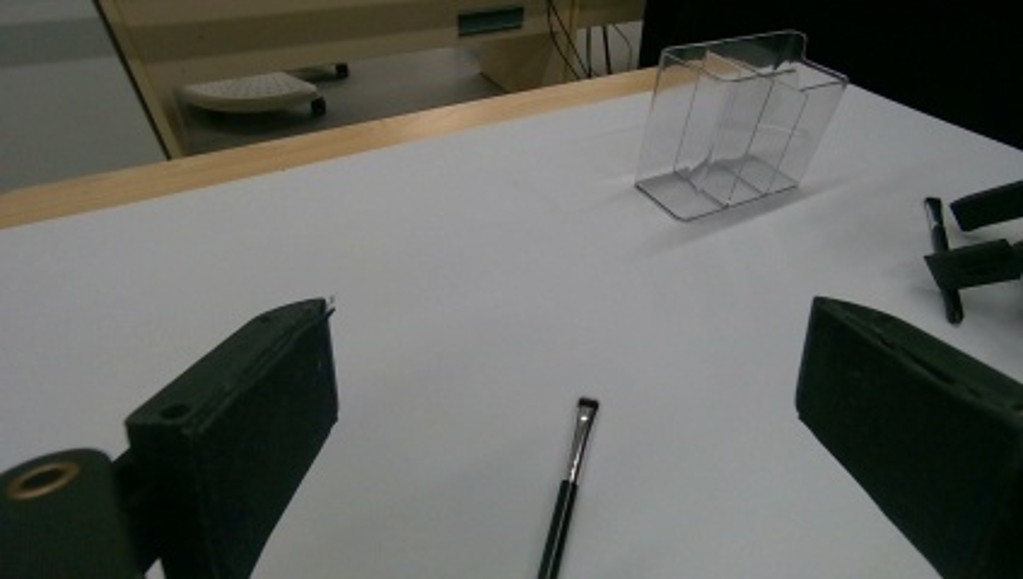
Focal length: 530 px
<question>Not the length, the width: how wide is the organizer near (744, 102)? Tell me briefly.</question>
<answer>Around 13.4 cm, I'd say.</answer>
